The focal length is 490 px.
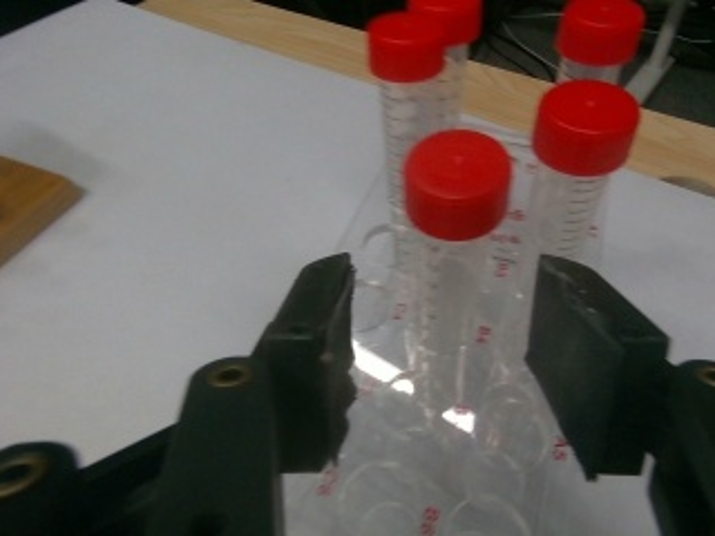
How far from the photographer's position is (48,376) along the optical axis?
0.222 metres

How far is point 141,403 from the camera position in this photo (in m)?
0.208

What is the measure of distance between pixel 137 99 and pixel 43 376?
223 millimetres

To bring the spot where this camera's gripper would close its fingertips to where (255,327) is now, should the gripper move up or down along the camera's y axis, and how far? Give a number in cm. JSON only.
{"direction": "down", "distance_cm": 2.1}

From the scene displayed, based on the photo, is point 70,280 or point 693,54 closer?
point 70,280

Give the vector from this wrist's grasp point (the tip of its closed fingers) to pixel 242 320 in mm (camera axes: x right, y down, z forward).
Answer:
(-70, 18, 118)

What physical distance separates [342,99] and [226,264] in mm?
155

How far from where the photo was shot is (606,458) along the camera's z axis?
6.8 cm

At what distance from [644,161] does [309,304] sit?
0.299 m

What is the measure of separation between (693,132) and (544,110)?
0.288 m

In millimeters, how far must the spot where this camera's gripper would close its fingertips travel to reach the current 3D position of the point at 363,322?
108

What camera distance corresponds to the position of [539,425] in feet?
0.573

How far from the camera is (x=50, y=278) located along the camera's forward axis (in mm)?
259

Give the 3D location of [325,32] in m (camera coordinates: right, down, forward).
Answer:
(-0.029, -0.217, 0.449)

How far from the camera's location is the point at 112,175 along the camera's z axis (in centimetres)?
31.0

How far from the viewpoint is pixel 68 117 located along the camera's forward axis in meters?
0.358

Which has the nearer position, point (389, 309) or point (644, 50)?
point (389, 309)

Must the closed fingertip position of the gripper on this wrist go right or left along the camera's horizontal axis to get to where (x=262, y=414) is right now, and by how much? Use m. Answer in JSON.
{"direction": "left", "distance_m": 0.029}

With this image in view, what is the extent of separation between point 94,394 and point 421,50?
19.0 centimetres

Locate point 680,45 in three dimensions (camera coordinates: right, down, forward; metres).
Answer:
(1.027, -0.708, 1.456)

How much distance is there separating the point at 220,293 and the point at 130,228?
7.6cm

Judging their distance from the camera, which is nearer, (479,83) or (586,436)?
(586,436)

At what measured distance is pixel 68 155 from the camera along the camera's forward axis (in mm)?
328

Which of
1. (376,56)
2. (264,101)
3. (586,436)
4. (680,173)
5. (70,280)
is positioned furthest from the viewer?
(264,101)

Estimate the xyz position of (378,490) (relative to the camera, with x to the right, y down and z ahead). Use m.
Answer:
(0.008, 0.078, 0.170)

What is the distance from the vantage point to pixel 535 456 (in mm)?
171

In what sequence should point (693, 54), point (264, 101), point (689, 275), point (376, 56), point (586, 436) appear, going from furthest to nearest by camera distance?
point (693, 54), point (264, 101), point (689, 275), point (376, 56), point (586, 436)
